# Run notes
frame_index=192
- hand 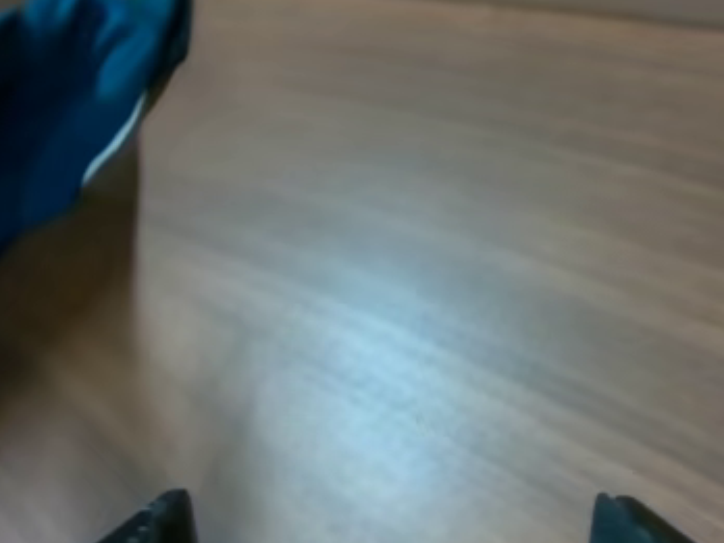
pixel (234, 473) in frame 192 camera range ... 15 inches
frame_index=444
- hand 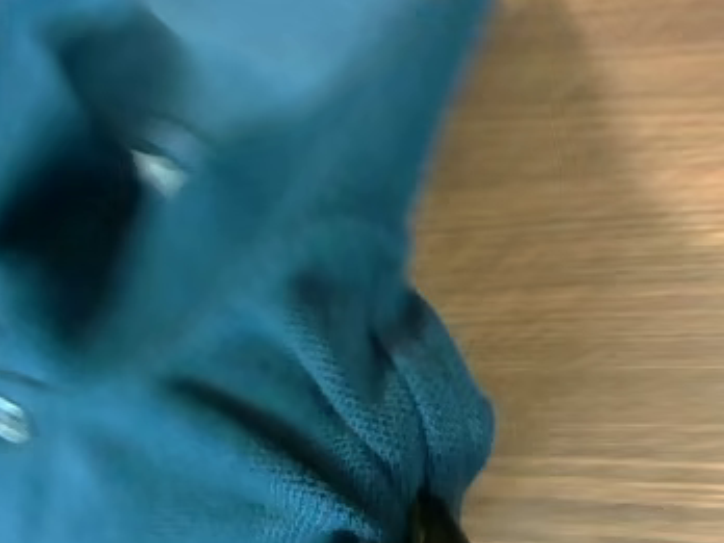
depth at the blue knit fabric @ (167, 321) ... 8 inches
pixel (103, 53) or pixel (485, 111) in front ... Pixel (485, 111)
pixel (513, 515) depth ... 7 inches
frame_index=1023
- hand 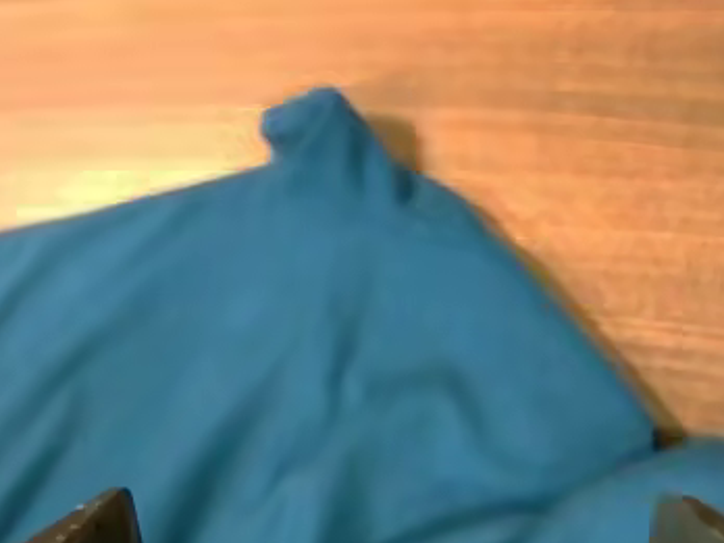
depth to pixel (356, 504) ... 13 inches
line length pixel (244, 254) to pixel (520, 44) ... 8 inches
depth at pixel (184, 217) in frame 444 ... 8 inches
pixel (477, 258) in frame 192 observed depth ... 15 inches
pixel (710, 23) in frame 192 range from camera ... 15 inches
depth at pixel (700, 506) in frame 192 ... 11 inches
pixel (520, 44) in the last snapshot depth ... 15 inches
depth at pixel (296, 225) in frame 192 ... 18 inches
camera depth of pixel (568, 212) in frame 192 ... 14 inches
